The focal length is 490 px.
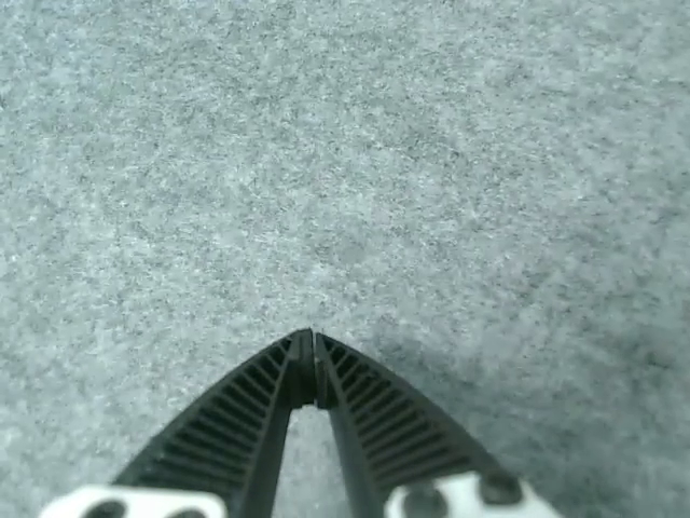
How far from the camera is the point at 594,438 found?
0.481 feet

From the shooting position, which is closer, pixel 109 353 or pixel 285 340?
pixel 285 340

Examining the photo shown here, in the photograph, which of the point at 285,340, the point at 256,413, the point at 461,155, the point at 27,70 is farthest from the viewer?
the point at 27,70

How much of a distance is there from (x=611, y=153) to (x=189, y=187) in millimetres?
157

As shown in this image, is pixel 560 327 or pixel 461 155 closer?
pixel 560 327

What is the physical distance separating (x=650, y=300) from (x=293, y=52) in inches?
6.42

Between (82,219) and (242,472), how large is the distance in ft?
0.456

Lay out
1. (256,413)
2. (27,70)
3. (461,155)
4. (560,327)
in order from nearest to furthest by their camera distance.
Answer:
(256,413) → (560,327) → (461,155) → (27,70)

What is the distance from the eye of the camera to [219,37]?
0.209 metres

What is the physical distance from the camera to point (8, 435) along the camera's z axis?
0.158 metres

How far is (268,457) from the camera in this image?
0.308ft

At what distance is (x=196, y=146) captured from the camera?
7.54 inches

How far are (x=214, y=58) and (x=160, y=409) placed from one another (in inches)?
5.56

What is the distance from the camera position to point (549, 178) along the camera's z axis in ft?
0.578

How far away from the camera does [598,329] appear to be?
158mm

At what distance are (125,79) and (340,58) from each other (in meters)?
0.090

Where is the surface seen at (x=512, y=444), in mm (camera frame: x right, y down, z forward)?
(51, 56, 148)

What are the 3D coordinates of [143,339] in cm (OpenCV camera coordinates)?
(-6.8, 2.7, 16.7)

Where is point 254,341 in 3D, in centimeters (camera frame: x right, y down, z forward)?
(-3.0, 2.8, 16.4)

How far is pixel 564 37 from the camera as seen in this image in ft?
0.646

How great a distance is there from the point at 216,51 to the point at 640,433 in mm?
209

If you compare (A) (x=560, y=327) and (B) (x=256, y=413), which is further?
(A) (x=560, y=327)

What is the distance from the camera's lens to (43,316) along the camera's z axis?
0.563 ft
